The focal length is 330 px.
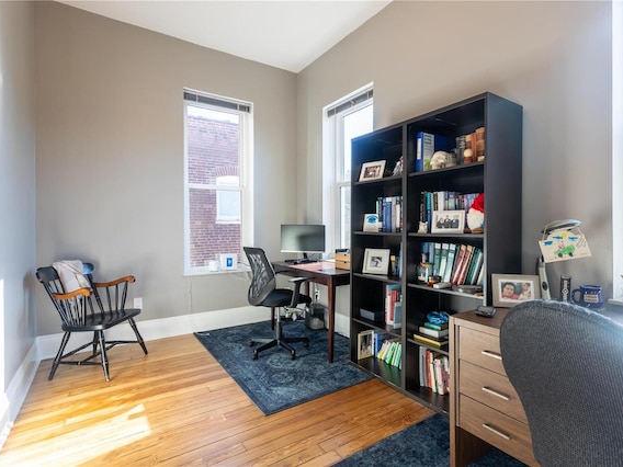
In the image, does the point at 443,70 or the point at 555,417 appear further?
the point at 443,70

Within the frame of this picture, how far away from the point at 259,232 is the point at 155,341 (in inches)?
62.4

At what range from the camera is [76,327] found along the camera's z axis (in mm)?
2497

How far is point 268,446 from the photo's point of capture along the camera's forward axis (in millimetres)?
1727

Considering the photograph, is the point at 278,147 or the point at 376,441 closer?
the point at 376,441

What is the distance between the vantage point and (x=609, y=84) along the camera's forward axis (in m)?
1.58

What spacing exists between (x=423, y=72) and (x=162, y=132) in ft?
8.53

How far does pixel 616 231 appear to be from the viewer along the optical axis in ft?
5.22

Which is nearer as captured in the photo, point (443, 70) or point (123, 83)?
point (443, 70)

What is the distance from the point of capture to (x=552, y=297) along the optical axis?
1788mm

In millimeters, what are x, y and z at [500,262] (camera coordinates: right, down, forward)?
(1079, 165, 1811)

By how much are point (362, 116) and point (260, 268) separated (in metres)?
1.88

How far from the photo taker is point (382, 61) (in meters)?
2.93

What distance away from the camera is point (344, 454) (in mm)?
1648

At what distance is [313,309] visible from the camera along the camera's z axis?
12.0 feet

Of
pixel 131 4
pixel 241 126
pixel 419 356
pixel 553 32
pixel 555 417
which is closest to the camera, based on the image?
pixel 555 417

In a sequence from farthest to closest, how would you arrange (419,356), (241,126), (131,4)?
(241,126) > (131,4) > (419,356)

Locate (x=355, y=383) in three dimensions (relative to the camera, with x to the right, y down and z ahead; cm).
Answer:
(33, 110, 239)

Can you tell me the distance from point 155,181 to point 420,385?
3.09 m

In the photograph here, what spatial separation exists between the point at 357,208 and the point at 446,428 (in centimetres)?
162

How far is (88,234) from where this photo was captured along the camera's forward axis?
3111 millimetres

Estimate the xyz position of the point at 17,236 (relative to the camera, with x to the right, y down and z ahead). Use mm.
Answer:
(-2051, 18, 2350)

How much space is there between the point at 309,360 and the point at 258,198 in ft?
6.64
